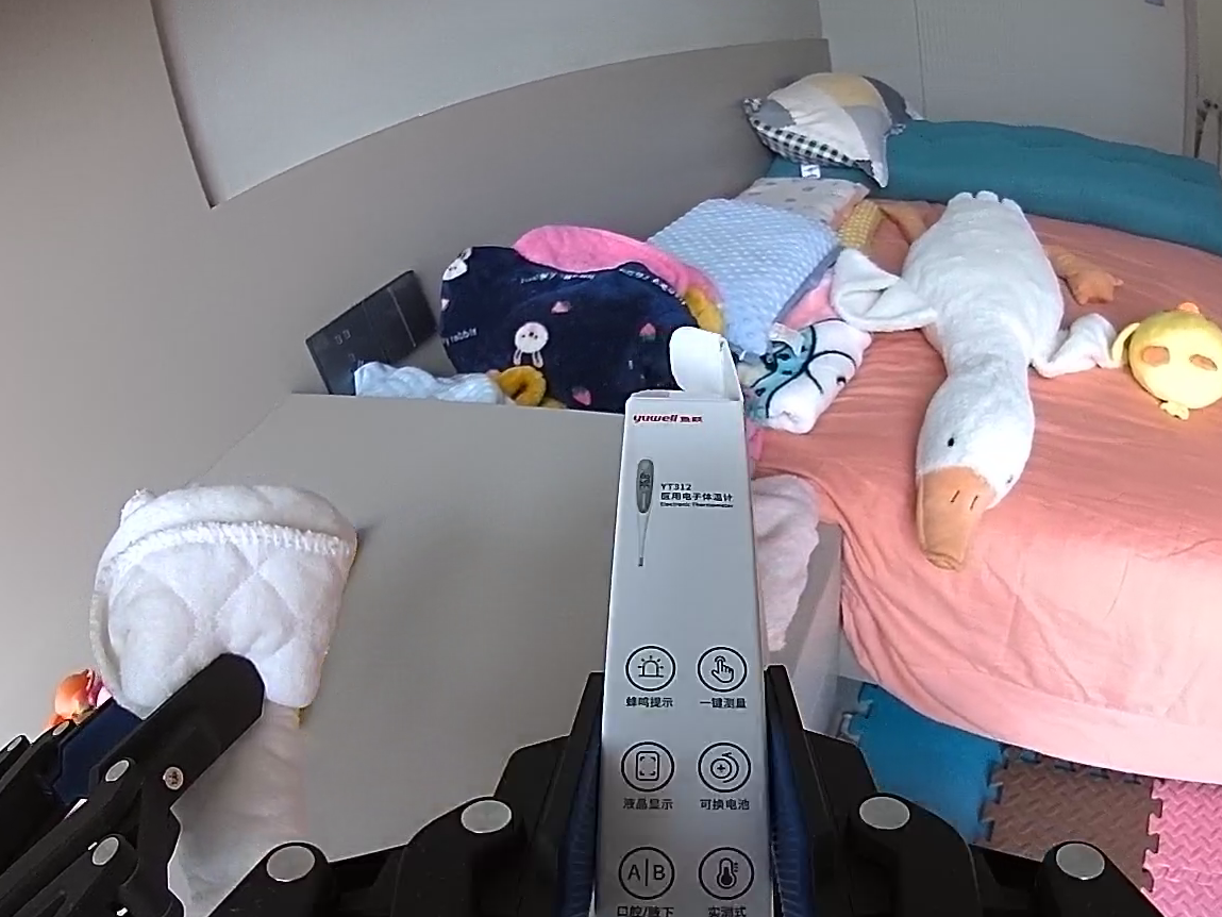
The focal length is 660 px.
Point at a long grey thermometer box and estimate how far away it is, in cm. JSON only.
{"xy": [684, 905], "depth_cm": 8.6}
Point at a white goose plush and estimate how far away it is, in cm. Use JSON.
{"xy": [980, 286], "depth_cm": 84.6}
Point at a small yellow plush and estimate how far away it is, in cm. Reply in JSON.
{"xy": [1179, 353], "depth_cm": 74.0}
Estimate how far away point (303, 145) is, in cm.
51.1
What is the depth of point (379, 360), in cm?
67.6
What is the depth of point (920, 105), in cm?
217.5
